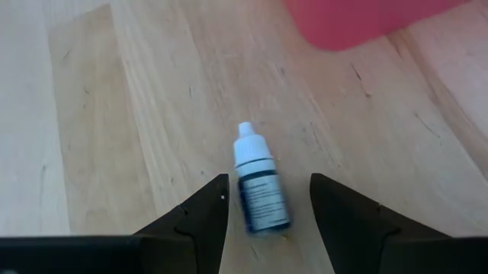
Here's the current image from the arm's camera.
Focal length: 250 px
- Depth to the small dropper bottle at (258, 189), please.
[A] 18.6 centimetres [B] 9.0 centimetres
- [B]
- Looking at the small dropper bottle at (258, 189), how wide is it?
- 1.5 centimetres
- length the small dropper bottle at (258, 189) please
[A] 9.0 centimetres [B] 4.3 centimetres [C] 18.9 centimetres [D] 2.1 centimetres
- [B]
